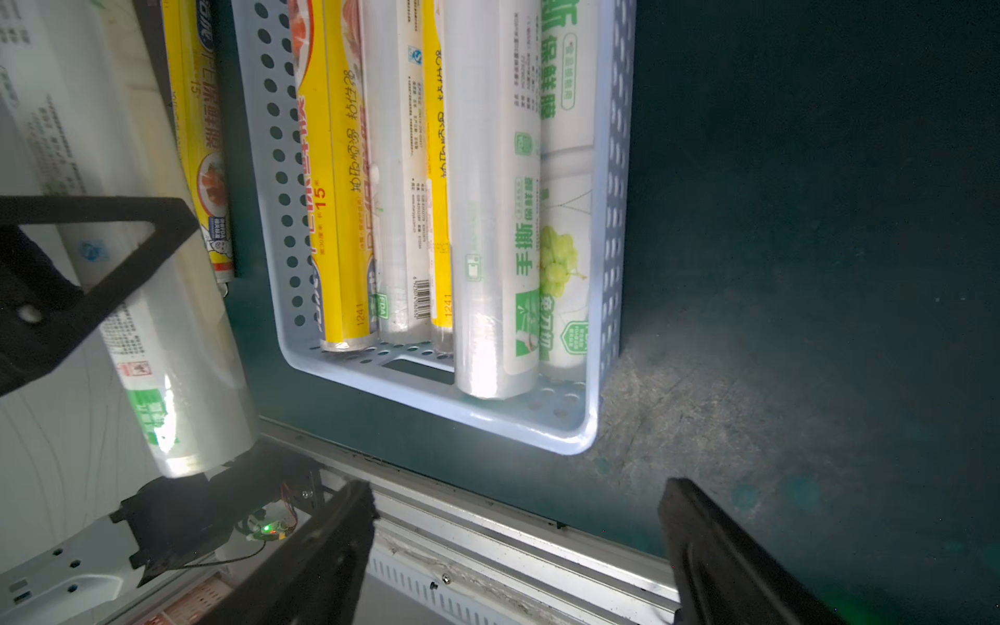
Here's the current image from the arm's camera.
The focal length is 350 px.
Tell me whether the jaws would still fall short of the white roll seen at 491,48 once pushed 5 cm along their axis. Yes or no?
yes
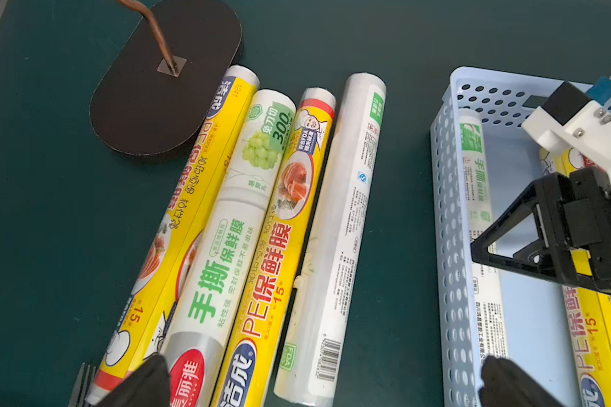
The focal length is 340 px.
Tell me whether the jaws would still fall short of the fork once pushed 5 cm along their axis. Yes or no?
yes
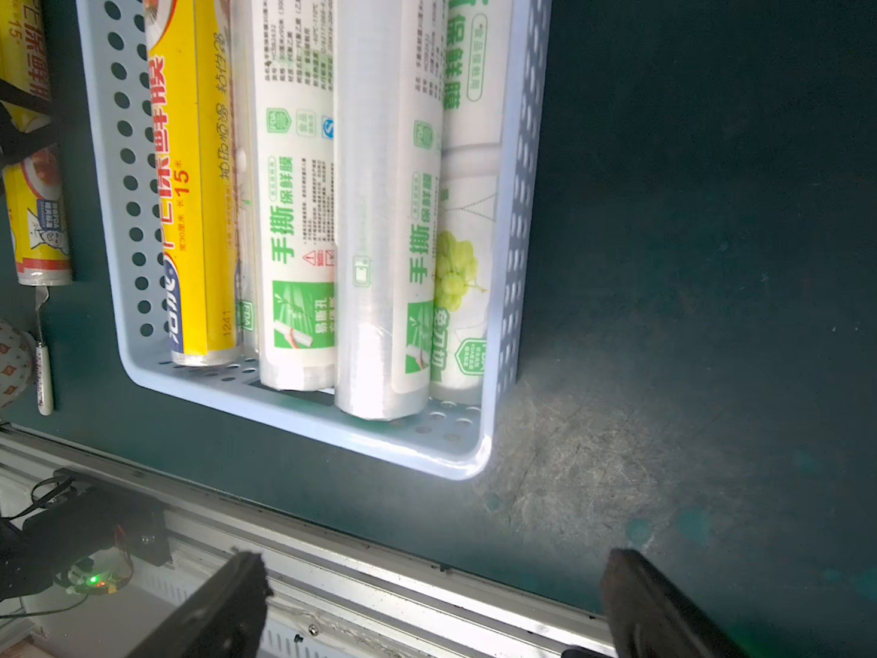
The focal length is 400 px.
Tell me whether the jaws would still fall short of the white roll seen at 388,36 once pushed 20 cm along their axis. Yes or no?
no
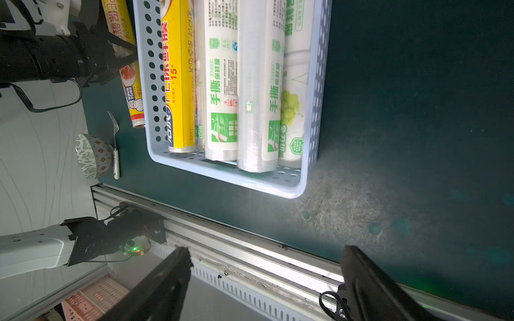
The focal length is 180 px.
Tell me whether the jaws would still fall short of the white roll seen at 261,23 once pushed 9.6 cm along their axis. Yes or no?
yes
